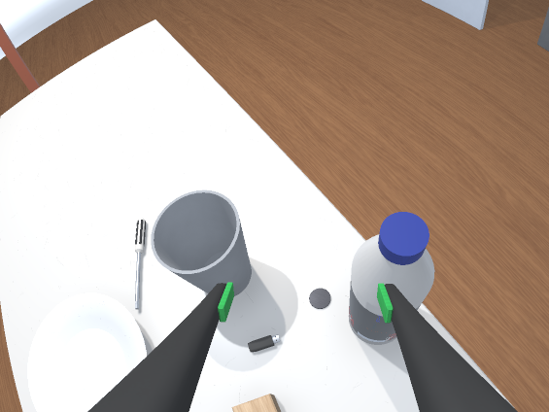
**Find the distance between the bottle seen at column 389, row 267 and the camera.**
21.5 cm

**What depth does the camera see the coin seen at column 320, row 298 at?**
37.2 cm

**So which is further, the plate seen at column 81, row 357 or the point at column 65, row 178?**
the point at column 65, row 178

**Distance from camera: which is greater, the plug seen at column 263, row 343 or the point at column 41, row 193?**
the point at column 41, row 193

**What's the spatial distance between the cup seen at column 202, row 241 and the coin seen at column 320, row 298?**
14.4 cm

